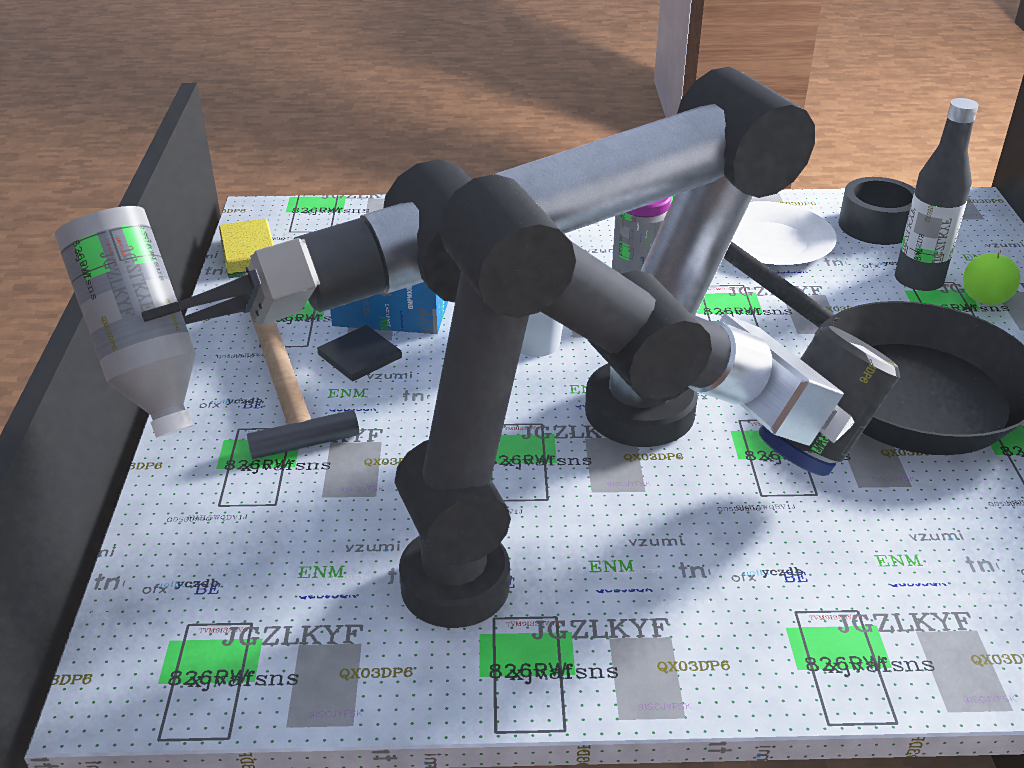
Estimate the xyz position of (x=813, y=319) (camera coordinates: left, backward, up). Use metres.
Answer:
(-0.340, -1.272, 0.073)

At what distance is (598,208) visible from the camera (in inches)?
38.36

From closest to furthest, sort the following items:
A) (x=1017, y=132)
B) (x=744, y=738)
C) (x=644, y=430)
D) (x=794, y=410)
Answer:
(x=744, y=738), (x=794, y=410), (x=644, y=430), (x=1017, y=132)

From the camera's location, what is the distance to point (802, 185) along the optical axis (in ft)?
10.012

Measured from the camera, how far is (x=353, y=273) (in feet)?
2.965

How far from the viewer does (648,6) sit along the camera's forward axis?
416.8 centimetres

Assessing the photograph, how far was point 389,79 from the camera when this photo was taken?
3.627 m

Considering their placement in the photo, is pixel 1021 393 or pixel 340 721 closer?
pixel 340 721

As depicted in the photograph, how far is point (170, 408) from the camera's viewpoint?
868 millimetres

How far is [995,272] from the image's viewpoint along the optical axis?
1324 mm

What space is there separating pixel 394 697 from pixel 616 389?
402 millimetres

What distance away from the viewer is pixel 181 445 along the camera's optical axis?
1156mm

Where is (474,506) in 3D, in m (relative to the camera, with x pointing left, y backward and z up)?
(0.030, -0.893, -0.097)

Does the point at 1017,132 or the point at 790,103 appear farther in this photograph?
the point at 1017,132

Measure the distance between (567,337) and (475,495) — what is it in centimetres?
45.3

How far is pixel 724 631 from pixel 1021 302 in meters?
0.670

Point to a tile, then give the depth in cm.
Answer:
(359, 352), 126.8 cm

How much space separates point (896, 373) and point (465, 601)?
0.437 meters
